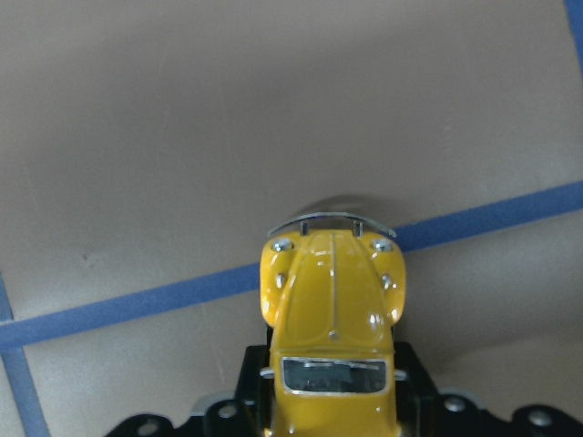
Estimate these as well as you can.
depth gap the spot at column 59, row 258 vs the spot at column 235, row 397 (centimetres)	4.8
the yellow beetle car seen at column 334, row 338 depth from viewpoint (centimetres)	12.3
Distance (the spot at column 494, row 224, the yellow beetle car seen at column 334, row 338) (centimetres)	7.8
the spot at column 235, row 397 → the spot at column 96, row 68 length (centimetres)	13.2
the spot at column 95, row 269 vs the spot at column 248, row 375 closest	spot at column 248, row 375
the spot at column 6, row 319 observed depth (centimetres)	17.1
